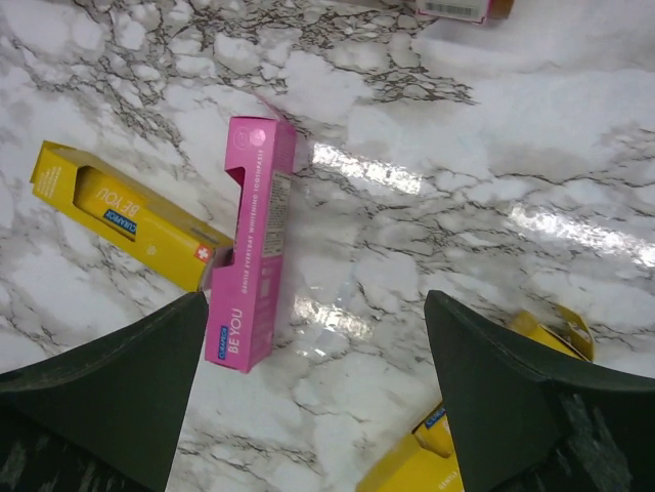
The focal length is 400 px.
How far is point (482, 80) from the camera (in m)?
0.240
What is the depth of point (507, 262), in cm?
24.2
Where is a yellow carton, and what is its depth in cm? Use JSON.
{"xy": [78, 183], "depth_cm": 28.8}
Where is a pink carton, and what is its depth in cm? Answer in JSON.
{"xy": [260, 142], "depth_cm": 24.1}
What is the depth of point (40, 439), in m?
0.064
